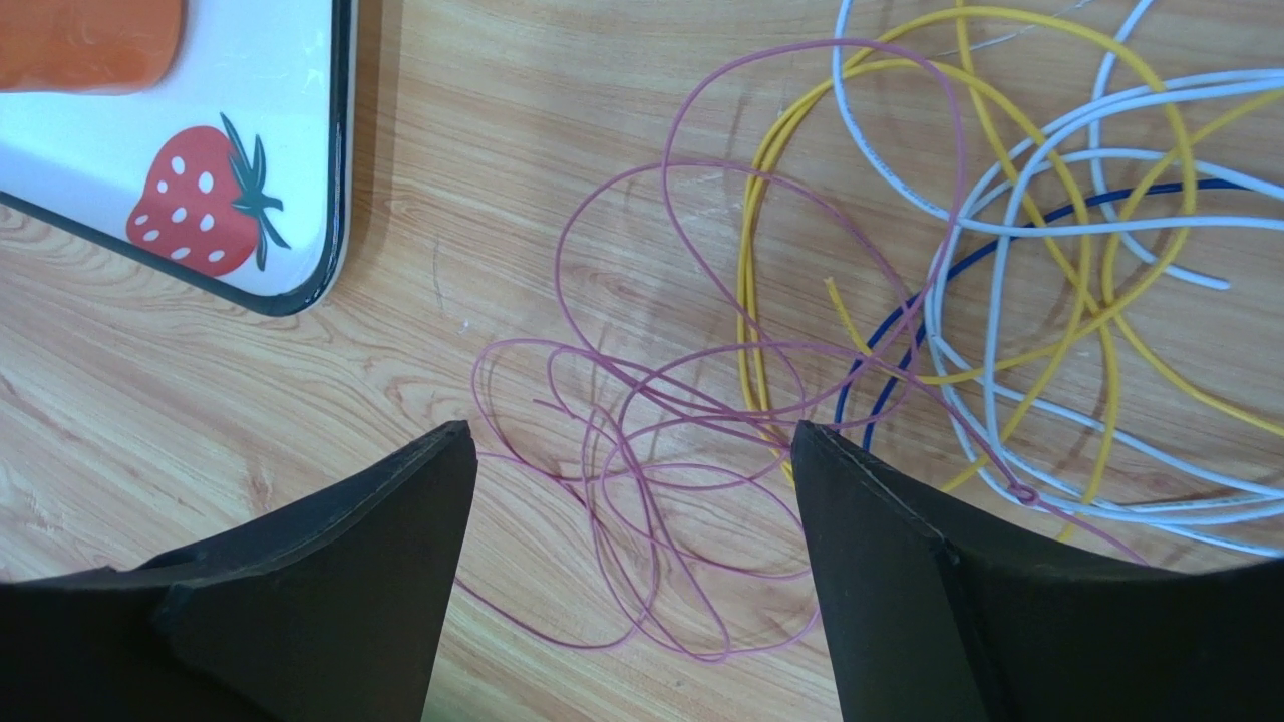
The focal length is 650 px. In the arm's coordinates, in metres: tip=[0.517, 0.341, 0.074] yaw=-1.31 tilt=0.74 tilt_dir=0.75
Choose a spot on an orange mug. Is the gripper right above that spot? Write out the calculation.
Orange mug: at (82, 46)
Going straight down, the gripper lands at: (698, 378)
Offset right in the image ≈ -0.202 m
Offset up in the image ≈ 0.104 m
Image right, in the arm's axes = (cos(yaw), sin(yaw)) = (cos(-1.31), sin(-1.31)) = (0.258, -0.966)
Image up, in the arm's axes = (-sin(yaw), cos(yaw)) = (0.966, 0.258)
Move = offset right × image right + offset up × image up = -0.202 × (0.258, -0.966) + 0.104 × (0.966, 0.258) = (0.048, 0.222) m
Goal = tip + move = (0.517, 0.341) + (0.048, 0.222) = (0.565, 0.563) m
Distance to move = √(0.048² + 0.222²) = 0.227 m
Lined up (within 0.02 m)? 0.227 ≥ 0.02, so no
